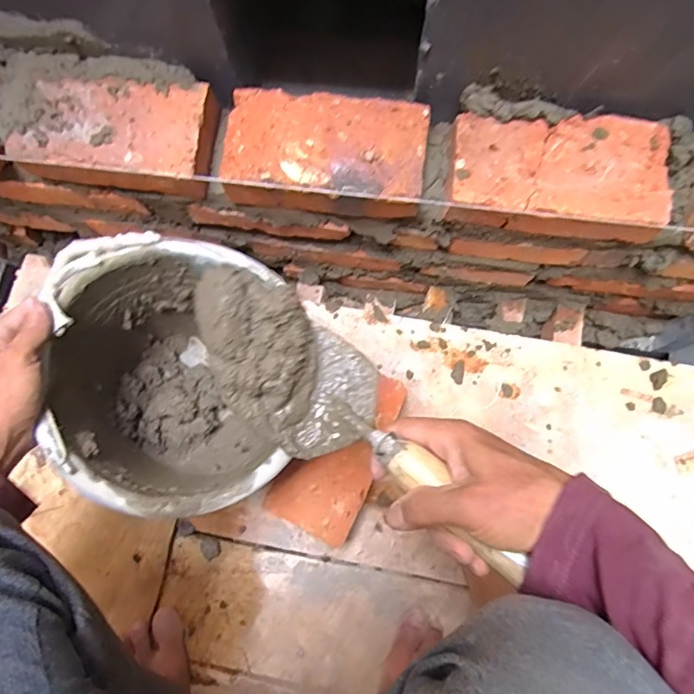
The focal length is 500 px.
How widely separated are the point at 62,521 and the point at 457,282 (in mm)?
555

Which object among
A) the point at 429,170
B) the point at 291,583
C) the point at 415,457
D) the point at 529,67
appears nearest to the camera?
the point at 415,457

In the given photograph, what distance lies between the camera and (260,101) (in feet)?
1.57

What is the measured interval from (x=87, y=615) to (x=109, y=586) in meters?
0.29

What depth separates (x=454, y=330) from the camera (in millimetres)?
634

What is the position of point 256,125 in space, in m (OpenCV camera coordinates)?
(-0.086, -0.210, 0.473)

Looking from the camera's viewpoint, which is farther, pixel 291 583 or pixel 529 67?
pixel 291 583

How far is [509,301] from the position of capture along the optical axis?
0.66 meters

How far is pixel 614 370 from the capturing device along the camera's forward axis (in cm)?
61.4

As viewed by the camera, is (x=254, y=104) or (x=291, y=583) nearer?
(x=254, y=104)

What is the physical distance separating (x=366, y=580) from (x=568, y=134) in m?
0.51

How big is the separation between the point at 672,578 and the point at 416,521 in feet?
0.44

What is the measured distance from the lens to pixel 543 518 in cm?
28.2

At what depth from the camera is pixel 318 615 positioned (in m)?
0.56

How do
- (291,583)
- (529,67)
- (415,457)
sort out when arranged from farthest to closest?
(291,583), (529,67), (415,457)

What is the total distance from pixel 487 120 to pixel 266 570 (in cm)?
53.1

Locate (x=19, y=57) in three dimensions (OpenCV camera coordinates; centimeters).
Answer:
(-32.1, -28.4, 49.1)

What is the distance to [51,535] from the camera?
579mm

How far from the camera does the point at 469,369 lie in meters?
0.62

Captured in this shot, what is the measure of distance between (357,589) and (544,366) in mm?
345

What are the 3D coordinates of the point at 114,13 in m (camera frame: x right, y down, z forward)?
(-0.201, -0.288, 0.432)

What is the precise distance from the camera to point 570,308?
0.64 m
